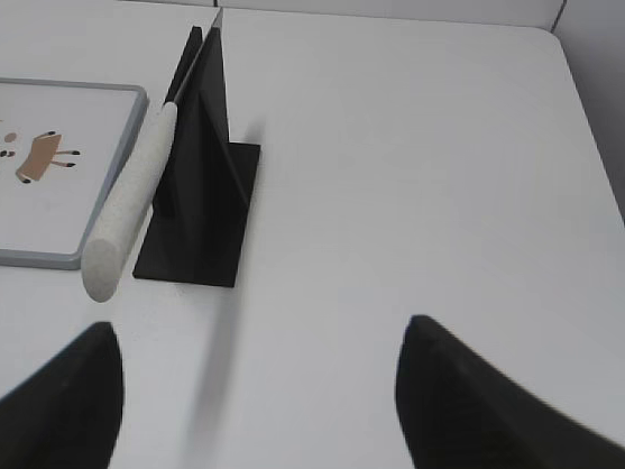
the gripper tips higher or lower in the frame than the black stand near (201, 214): lower
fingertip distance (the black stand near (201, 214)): 29.4 centimetres
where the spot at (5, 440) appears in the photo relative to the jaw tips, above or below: below
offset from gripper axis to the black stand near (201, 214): left: 4.0 centimetres / down: 7.2 centimetres
